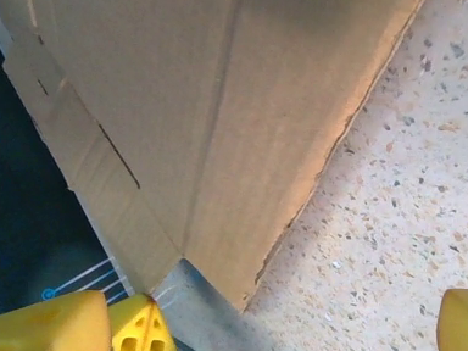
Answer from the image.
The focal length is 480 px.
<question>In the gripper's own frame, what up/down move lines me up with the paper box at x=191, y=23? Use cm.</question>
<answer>Up: 2.8cm.</answer>
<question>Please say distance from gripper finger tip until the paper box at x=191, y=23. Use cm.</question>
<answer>About 13.2cm.</answer>
